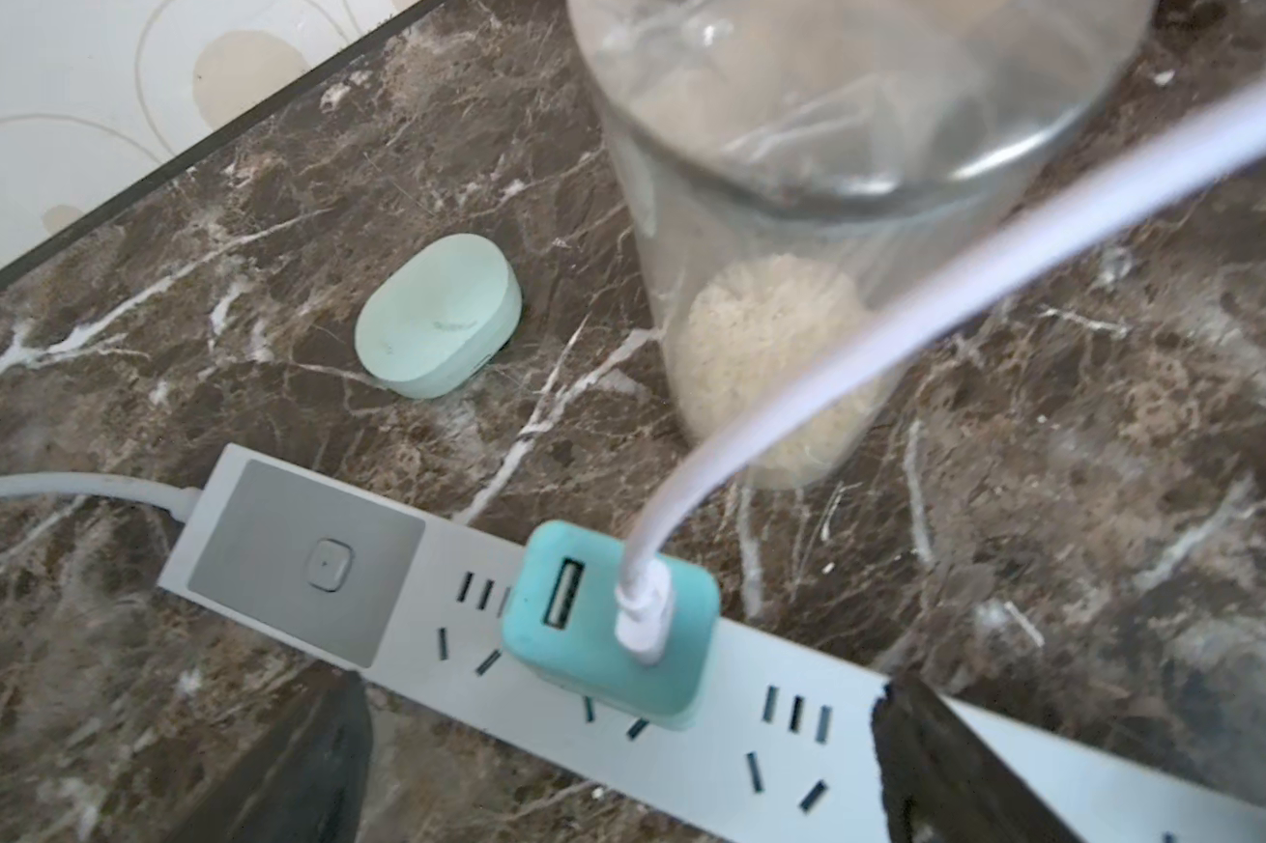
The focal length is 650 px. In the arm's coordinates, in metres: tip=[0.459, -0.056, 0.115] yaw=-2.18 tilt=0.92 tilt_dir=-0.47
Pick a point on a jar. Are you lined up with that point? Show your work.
Jar: at (802, 164)
Spot straight below the gripper: (646, 698)
Offset right in the picture ≈ 0.028 m
Offset up in the picture ≈ 0.050 m
Picture right, in the arm's axes = (cos(yaw), sin(yaw)) = (cos(-2.18), sin(-2.18)) = (-0.572, -0.820)
Picture up, in the arm's axes = (-sin(yaw), cos(yaw)) = (0.820, -0.572)
Move = offset right × picture right + offset up × picture up = 0.028 × (-0.572, -0.820) + 0.050 × (0.820, -0.572) = (0.025, -0.052) m
New position = tip + move = (0.459, -0.056) + (0.025, -0.052) = (0.484, -0.108) m
Distance to move = √(0.025² + (-0.052)²) = 0.058 m
Lined up (within 0.02 m)? 0.058 ≥ 0.02, so no
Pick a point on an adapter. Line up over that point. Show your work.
Adapter: at (598, 623)
Spot straight below the gripper: (646, 698)
Offset right in the picture ≈ -0.009 m
Offset up in the picture ≈ 0.012 m
Picture right, in the arm's axes = (cos(yaw), sin(yaw)) = (cos(-2.18), sin(-2.18)) = (-0.572, -0.820)
Picture up, in the arm's axes = (-sin(yaw), cos(yaw)) = (0.820, -0.572)
Move = offset right × picture right + offset up × picture up = -0.009 × (-0.572, -0.820) + 0.012 × (0.820, -0.572) = (0.015, 0.001) m
New position = tip + move = (0.459, -0.056) + (0.015, 0.001) = (0.474, -0.055) m
Distance to move = √(0.015² + 0.001²) = 0.015 m
Lined up to begin with (within 0.02 m)? 0.015 < 0.02, so yes
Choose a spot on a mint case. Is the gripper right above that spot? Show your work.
Mint case: at (440, 314)
Spot straight below the gripper: (646, 698)
Offset right in the picture ≈ -0.076 m
Offset up in the picture ≈ 0.107 m
Picture right, in the arm's axes = (cos(yaw), sin(yaw)) = (cos(-2.18), sin(-2.18)) = (-0.572, -0.820)
Picture up, in the arm's axes = (-sin(yaw), cos(yaw)) = (0.820, -0.572)
Move = offset right × picture right + offset up × picture up = -0.076 × (-0.572, -0.820) + 0.107 × (0.820, -0.572) = (0.131, 0.001) m
New position = tip + move = (0.459, -0.056) + (0.131, 0.001) = (0.590, -0.055) m
Distance to move = √(0.131² + 0.001²) = 0.131 m
Lined up (within 0.02 m)? 0.131 ≥ 0.02, so no
